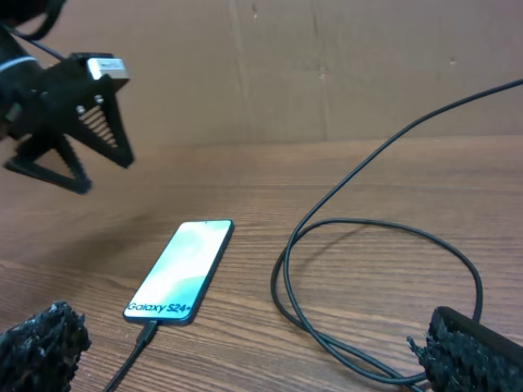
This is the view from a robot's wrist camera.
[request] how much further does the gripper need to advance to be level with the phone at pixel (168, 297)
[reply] 20.6 centimetres
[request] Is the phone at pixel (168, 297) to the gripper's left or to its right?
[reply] left
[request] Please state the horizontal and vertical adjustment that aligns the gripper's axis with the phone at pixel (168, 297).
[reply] left by 9.1 centimetres; down by 16.9 centimetres
